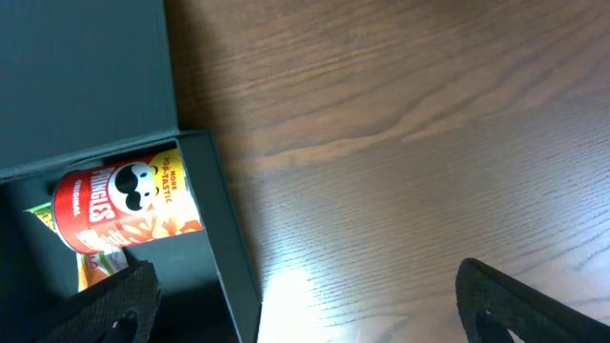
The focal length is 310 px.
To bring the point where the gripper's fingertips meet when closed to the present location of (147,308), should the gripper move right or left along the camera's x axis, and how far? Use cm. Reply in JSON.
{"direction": "left", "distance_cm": 4.5}

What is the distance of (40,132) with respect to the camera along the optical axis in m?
0.202

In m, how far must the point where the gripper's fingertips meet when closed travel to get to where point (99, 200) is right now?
0.186

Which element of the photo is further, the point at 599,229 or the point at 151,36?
the point at 599,229

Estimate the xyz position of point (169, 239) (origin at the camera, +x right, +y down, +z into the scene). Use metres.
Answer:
(-0.125, 0.066, 0.291)

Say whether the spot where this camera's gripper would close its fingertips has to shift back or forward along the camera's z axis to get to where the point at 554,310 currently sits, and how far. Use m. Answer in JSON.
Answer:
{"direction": "back", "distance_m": 0.032}

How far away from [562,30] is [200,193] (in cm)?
34.2

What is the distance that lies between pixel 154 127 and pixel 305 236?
0.550 feet

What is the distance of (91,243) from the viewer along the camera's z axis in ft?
0.731

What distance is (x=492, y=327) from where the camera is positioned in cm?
8.2

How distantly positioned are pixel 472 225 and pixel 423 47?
0.177 meters

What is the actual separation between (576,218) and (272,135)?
0.312 metres

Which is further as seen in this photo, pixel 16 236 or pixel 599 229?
pixel 599 229

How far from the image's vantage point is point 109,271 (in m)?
0.269

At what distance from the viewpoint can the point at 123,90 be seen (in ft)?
0.675

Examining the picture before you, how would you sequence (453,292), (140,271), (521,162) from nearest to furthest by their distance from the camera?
(140,271) → (521,162) → (453,292)

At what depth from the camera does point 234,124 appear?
0.911 feet

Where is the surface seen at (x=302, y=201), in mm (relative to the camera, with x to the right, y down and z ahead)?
(0, 30, 292)

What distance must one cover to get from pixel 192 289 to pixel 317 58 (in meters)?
0.247

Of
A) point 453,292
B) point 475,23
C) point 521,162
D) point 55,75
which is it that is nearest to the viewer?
point 55,75

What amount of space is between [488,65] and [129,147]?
11.92 inches

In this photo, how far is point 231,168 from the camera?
0.932 feet

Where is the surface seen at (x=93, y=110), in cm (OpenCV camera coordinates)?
(-13.8, -4.0, 20.3)

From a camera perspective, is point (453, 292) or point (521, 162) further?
point (453, 292)

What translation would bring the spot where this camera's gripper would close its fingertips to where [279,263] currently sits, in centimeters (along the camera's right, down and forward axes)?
(-2.2, 5.6, 20.7)

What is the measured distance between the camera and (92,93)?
20.6 cm

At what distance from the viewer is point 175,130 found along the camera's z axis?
0.646 feet
